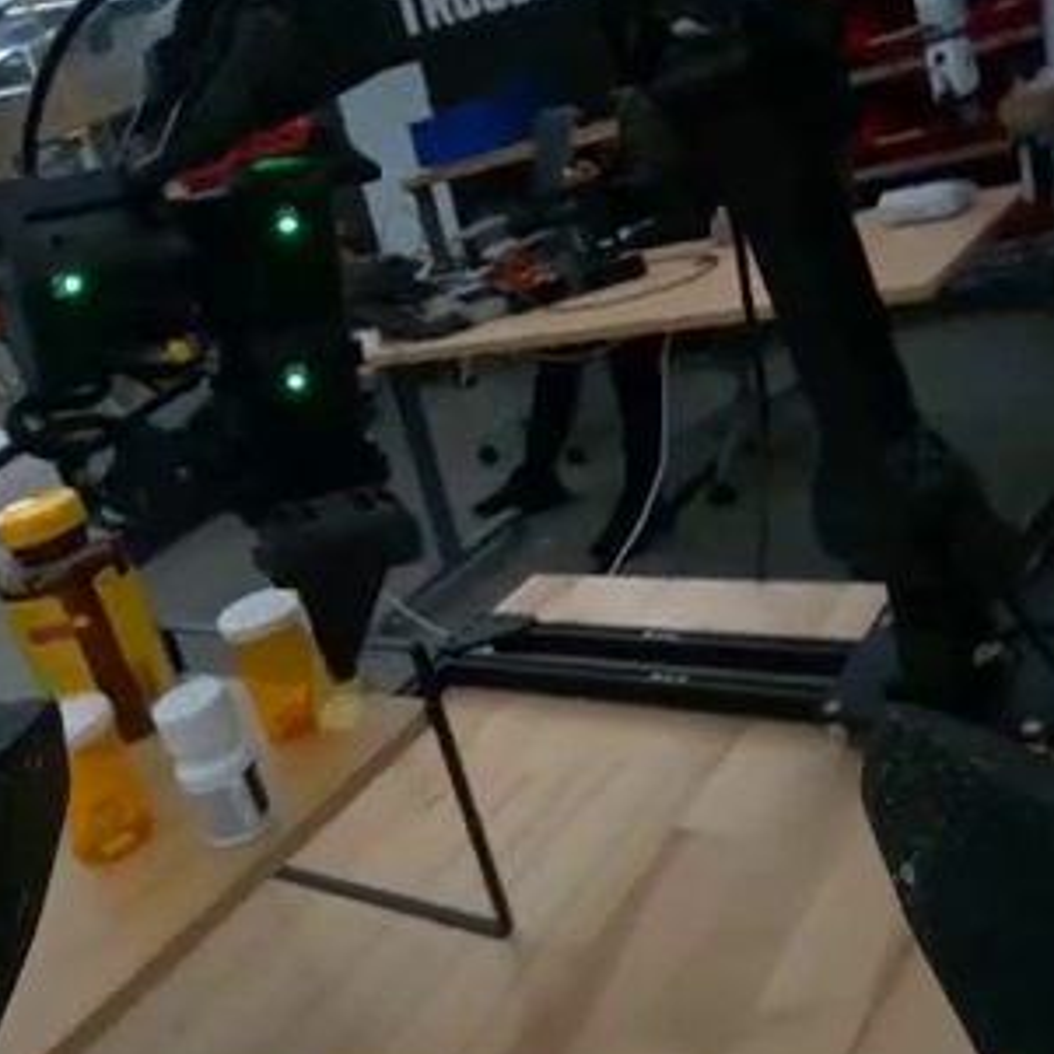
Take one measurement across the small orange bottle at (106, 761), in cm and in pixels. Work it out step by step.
Real span ≈ 7.5 cm
Endpoints: (102, 697), (112, 858)
Span in pixels = √((112 - 102)² + (858 - 697)²) = 161 px
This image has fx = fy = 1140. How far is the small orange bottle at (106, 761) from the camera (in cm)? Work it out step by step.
Depth = focal length · real span / span in pixels = 1140 · 7.5 / 161 = 53.1 cm
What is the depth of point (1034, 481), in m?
2.809
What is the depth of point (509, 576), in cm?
312.9
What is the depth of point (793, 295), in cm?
56.1
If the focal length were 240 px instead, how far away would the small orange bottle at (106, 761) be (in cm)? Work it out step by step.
Depth = focal length · real span / span in pixels = 240 · 7.5 / 161 = 11.2 cm
